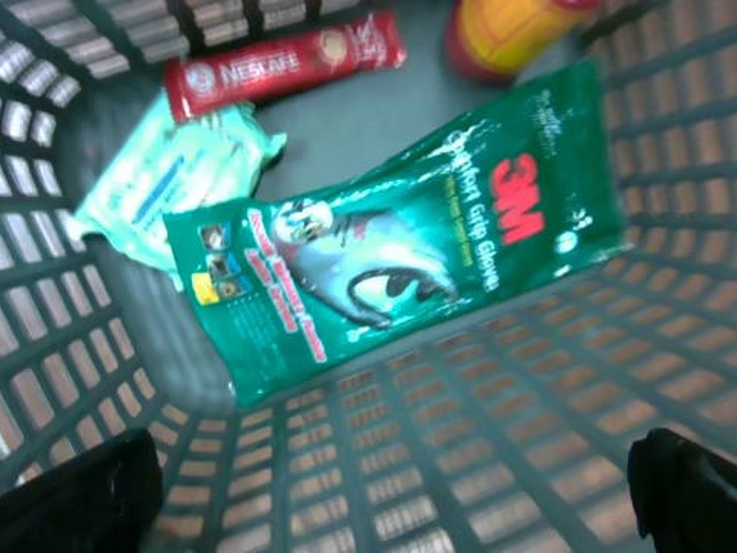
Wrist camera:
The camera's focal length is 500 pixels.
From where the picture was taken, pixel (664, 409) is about 214 millimeters away.
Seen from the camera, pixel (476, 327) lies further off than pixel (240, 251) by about 62 millimeters.
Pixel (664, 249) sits 319 millimeters from the camera.
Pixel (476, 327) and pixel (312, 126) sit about 177 millimeters from each other.
